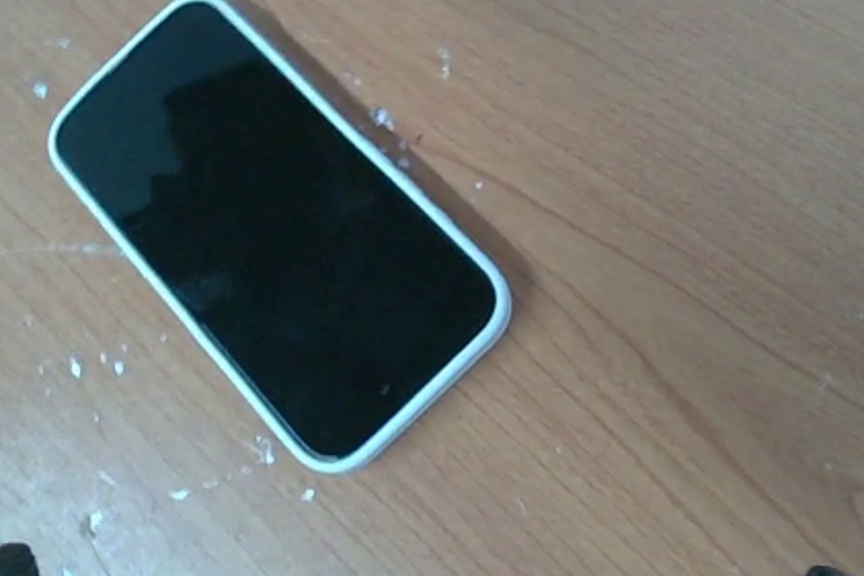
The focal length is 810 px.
The distance between the lens and the white phone case is 8.6 in.
A gripper closing on the white phone case needs an opening of about 3.0 in.
